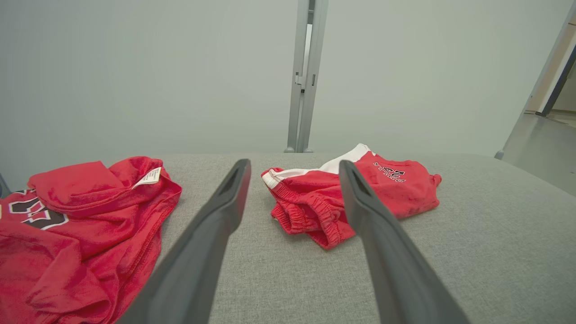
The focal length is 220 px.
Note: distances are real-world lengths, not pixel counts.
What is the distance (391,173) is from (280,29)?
513 mm

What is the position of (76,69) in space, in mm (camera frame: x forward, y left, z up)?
(587, 591, 235)

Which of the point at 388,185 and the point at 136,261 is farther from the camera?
the point at 388,185

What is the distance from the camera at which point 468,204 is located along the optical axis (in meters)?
0.350

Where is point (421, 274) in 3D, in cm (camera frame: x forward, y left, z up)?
(5.6, -3.5, -3.2)

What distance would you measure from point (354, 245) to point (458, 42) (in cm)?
83.4

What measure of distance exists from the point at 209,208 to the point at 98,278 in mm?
208

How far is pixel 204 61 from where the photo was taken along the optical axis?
63.6cm

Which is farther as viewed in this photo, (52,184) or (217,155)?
(217,155)

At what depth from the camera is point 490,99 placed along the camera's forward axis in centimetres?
83.6

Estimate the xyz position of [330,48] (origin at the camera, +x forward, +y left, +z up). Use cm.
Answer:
(66.9, -13.2, 32.4)

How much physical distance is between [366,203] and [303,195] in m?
0.204

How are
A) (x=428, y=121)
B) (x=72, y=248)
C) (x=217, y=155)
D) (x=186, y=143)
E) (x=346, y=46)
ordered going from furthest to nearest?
(x=428, y=121) > (x=186, y=143) > (x=346, y=46) > (x=217, y=155) > (x=72, y=248)

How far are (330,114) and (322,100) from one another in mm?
58

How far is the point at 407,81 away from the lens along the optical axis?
75.2 centimetres

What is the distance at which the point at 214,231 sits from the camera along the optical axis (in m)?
0.068

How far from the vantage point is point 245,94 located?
0.695 meters

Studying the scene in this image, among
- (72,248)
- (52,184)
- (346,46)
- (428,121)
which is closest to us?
(72,248)

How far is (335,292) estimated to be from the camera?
210mm

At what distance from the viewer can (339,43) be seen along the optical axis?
66.6 cm

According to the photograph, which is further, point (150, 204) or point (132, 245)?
point (150, 204)

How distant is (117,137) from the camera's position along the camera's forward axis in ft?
2.258

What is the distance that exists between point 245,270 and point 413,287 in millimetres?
203
